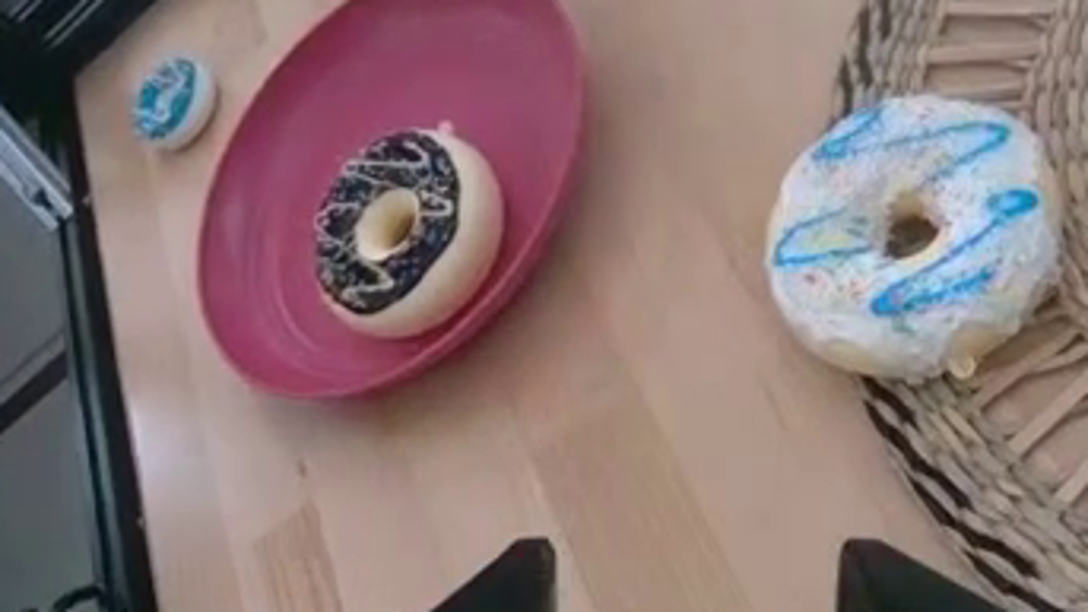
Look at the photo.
Which side edge of the image does the small teal-iced sprinkled donut seen at (176, 90) fail to be nearer to than the cream-white donut seen at (911, 233), right or left?
[1] left [2] right
2
If a point cloud filter discards everything nearer than a cutoff distance, which of the cream-white donut seen at (911, 233) or the small teal-iced sprinkled donut seen at (176, 90) could survive while the other is cut?
[1] the cream-white donut [2] the small teal-iced sprinkled donut
2
To make the cream-white donut seen at (911, 233) bump the small teal-iced sprinkled donut seen at (176, 90) by a sideways shove, should the shove go rightward or leftward, as the camera sees it?
[1] rightward [2] leftward
2
With y growing downward, would a filter keeping objects whose y is smaller than the y of the cream-white donut seen at (911, 233) keep the small teal-iced sprinkled donut seen at (176, 90)?
[1] no [2] yes
2
Using top-left origin pixel coordinates, which of the small teal-iced sprinkled donut seen at (176, 90) or the cream-white donut seen at (911, 233) has the maximum vertical coordinate?
[1] the cream-white donut [2] the small teal-iced sprinkled donut
1
